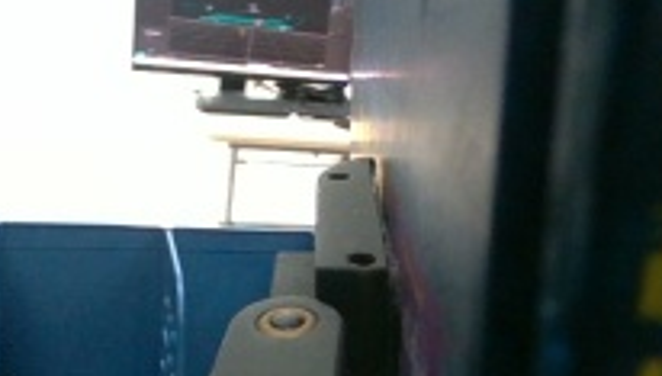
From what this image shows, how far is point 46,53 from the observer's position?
1711mm

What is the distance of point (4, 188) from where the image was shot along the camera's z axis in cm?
172.4

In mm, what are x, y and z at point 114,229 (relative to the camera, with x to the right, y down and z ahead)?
(-110, 22, 362)

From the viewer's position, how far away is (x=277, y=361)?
76 mm

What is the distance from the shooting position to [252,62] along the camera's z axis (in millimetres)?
1834

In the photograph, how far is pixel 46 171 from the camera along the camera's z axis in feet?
5.819

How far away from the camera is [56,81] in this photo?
5.702 ft

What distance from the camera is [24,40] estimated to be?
1.676 m

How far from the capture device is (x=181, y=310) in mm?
309

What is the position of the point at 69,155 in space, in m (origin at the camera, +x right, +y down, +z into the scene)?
(-0.657, -0.079, 1.796)

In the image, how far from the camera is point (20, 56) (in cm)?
168.1

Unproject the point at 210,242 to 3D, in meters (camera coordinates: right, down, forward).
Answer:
(-0.064, 0.030, 0.377)
